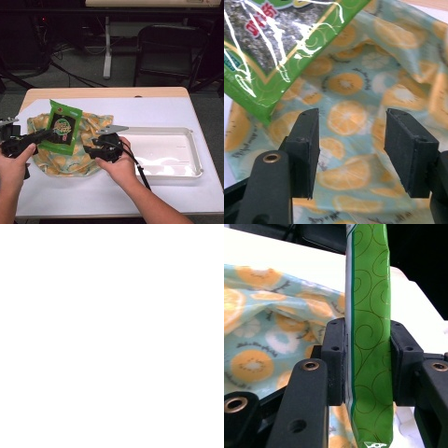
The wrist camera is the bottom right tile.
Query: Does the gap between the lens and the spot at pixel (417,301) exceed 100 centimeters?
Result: No
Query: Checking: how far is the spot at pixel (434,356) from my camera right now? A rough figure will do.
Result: 22 centimeters
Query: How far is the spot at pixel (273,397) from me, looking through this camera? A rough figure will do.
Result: 7 centimeters
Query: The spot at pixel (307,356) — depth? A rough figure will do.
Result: 30 centimeters
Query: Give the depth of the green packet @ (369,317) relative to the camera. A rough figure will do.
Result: 9 centimeters
